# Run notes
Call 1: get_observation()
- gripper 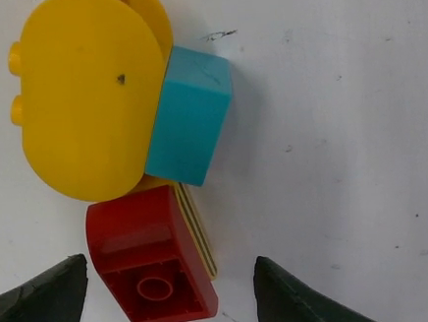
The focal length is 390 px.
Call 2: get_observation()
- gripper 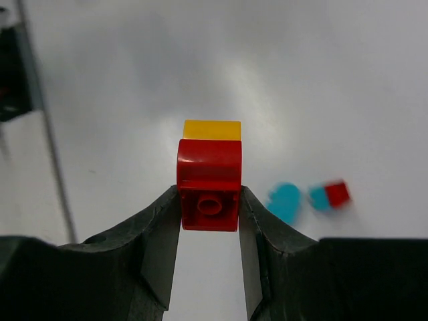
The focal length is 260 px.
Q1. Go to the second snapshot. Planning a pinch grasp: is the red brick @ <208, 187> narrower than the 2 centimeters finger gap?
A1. Nope

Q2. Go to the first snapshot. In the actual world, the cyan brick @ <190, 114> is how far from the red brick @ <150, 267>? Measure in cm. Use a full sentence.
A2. Going straight from the cyan brick @ <190, 114> to the red brick @ <150, 267> covers 5.6 centimeters.

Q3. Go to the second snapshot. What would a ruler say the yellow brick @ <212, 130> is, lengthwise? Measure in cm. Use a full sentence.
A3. From one end to the other, the yellow brick @ <212, 130> is roughly 3.1 centimeters.

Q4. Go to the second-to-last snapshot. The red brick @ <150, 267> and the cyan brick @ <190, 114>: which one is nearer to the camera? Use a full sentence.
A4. Of the two, the red brick @ <150, 267> and the cyan brick @ <190, 114>, the one nearest the camera is the cyan brick.

